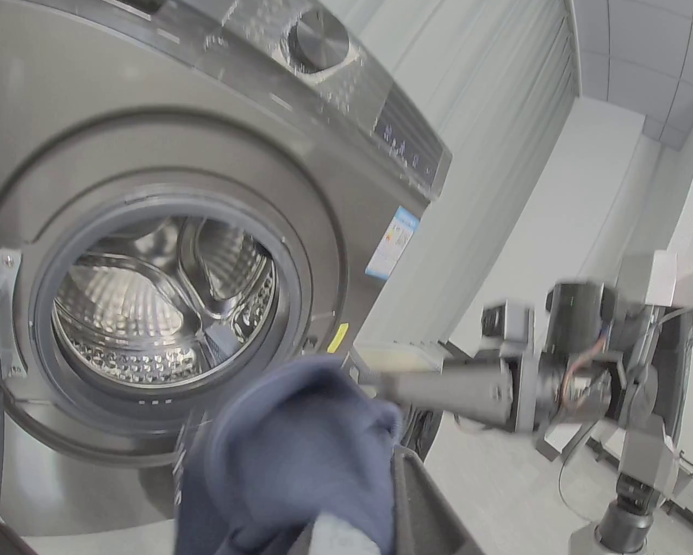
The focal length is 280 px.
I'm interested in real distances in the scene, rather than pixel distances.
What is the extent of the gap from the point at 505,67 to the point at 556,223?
1.438 meters

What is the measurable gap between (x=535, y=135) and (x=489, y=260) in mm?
1087

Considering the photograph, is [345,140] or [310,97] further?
[345,140]

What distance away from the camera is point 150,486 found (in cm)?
33.5

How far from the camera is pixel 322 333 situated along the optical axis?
1.459ft

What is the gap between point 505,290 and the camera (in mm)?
2209

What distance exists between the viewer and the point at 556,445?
1.303m

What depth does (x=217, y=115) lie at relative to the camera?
0.218 meters

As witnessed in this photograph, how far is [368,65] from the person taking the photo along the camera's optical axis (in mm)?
273

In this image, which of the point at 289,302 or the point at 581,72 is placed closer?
the point at 289,302

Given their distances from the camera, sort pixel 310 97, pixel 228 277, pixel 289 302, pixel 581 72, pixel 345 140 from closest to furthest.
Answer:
pixel 310 97, pixel 345 140, pixel 289 302, pixel 228 277, pixel 581 72

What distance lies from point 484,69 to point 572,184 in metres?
1.577

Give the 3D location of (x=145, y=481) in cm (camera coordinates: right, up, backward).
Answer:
(-32.6, -30.8, -32.7)

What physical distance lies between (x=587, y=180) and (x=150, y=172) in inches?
115.33

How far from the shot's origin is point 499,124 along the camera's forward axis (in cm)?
140.8

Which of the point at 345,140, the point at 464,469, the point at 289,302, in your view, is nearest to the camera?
the point at 345,140

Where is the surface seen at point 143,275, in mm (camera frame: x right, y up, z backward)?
(-401, 10, -498)

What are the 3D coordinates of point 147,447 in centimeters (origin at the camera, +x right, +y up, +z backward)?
(-29.2, -23.3, -31.7)

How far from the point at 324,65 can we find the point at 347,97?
4.9 centimetres

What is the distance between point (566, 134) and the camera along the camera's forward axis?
2033 millimetres

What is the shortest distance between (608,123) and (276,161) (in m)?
3.238

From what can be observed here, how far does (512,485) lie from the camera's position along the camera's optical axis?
960 millimetres

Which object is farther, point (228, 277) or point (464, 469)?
point (464, 469)
